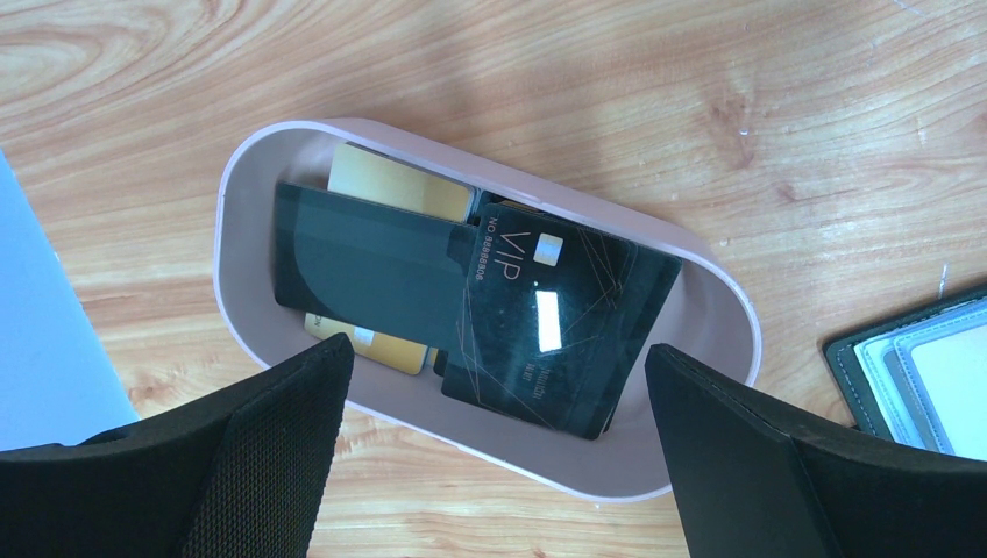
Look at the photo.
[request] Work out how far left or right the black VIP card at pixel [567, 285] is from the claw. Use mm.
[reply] 24 mm to the right or so.
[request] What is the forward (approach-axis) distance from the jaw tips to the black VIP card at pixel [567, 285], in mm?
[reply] It's 38 mm.
